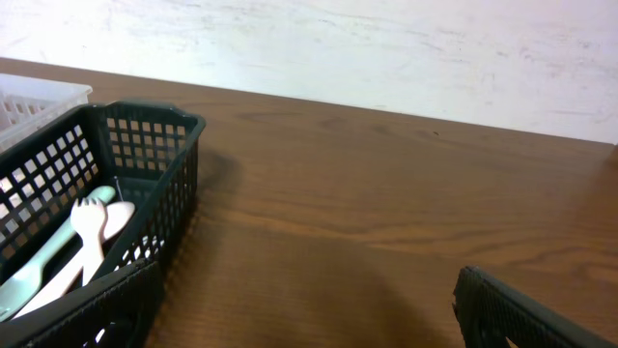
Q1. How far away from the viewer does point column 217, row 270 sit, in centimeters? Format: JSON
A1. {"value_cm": 27.3}

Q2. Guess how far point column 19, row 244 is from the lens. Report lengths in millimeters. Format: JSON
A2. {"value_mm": 249}

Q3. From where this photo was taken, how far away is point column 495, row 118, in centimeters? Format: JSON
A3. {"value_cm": 57.7}

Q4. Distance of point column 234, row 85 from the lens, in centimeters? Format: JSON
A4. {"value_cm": 58.3}

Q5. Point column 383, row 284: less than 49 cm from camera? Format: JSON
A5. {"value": true}

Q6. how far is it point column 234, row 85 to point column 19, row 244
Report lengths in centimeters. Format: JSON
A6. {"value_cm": 41.1}

